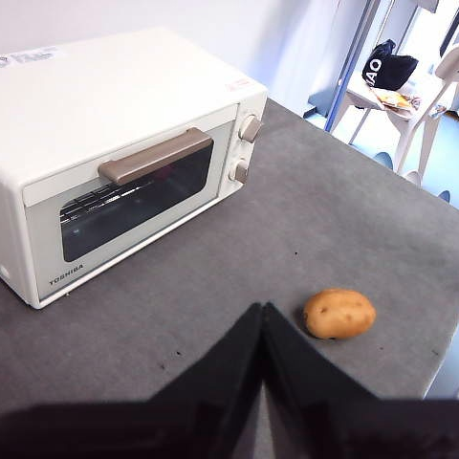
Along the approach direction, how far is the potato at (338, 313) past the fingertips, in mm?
about 361 mm
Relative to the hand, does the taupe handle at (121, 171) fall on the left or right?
left
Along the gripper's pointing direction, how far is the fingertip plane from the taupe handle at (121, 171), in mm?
about 301 mm
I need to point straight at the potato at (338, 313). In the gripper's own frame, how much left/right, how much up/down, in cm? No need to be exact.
9 cm right, then 21 cm down
